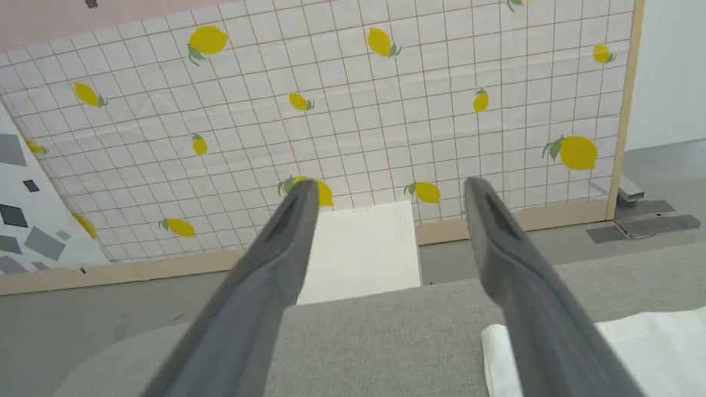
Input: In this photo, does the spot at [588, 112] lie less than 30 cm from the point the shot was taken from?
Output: no
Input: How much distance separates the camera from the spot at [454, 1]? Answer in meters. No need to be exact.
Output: 0.64 m
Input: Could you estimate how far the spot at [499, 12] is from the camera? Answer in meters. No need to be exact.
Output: 0.64 m
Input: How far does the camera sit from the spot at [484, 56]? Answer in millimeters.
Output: 688 mm
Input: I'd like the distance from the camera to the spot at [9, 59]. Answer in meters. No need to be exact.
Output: 0.73 m
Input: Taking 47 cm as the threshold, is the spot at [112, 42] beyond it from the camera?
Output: yes
